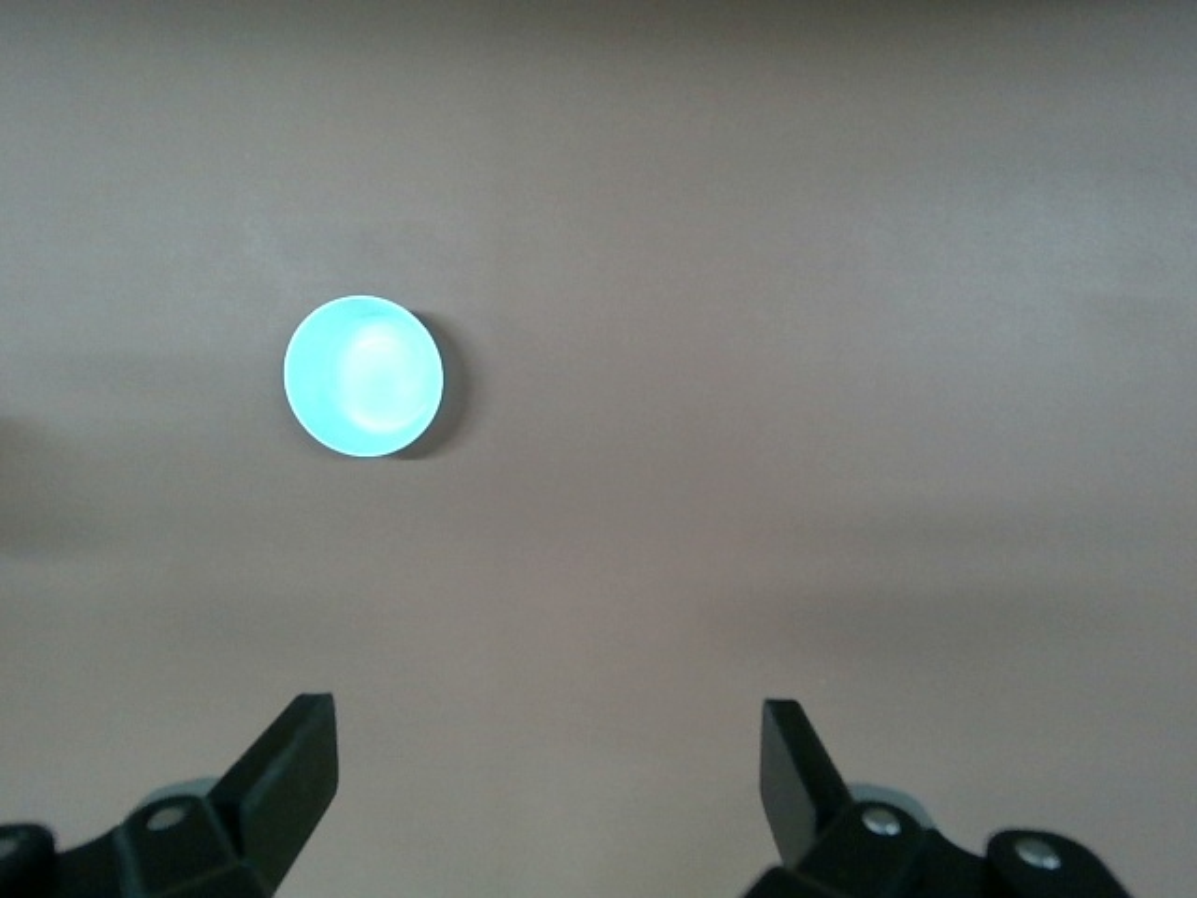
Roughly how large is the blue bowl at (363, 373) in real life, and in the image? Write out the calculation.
Actual size ~ 12.3 cm
Opposite edges: (363, 296), (363, 455)
Size in the image = 455 - 296 = 159 px
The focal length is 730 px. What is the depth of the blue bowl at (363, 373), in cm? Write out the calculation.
Distance from the camera = focal length * actual size / size in the image = 730 * 12.3 / 159 = 56.5 cm
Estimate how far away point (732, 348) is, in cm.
57.9
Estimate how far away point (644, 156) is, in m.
0.561
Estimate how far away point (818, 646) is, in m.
0.610
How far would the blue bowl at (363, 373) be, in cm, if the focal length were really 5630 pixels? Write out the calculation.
Distance from the camera = focal length * actual size / size in the image = 5630 * 12.3 / 159 = 435.5 cm
